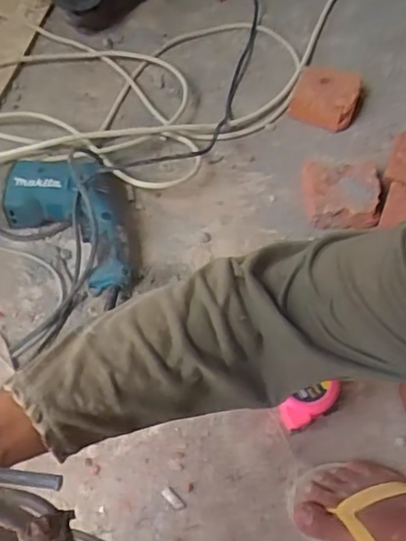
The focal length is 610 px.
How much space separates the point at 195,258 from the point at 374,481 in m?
0.38

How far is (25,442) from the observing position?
1.163 ft

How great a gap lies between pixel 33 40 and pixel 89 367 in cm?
87.5

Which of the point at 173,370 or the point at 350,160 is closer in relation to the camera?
the point at 173,370

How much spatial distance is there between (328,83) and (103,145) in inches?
15.79

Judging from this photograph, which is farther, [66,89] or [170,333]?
[66,89]

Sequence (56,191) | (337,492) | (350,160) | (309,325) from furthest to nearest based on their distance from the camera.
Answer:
(350,160) → (56,191) → (337,492) → (309,325)

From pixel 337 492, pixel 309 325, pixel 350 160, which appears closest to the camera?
pixel 309 325

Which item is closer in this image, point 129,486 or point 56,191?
point 129,486

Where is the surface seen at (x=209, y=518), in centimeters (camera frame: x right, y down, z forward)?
(0.7, 28.7, 70.3)

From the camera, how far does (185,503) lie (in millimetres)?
711

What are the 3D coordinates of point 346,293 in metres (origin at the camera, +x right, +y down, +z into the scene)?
(0.086, 0.014, 0.367)

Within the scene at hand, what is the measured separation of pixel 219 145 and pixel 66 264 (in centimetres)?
32.8

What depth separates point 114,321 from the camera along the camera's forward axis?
405mm

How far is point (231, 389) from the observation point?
0.42 meters

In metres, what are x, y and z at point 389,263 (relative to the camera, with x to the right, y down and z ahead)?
(0.110, -0.004, 0.362)

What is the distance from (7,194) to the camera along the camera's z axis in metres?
0.83

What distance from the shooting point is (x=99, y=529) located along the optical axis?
695 millimetres

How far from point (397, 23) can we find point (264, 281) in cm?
95.5

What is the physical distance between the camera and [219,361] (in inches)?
16.16

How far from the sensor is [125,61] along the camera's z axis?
106.6cm

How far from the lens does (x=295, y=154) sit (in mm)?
1003

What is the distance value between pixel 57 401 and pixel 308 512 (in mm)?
435
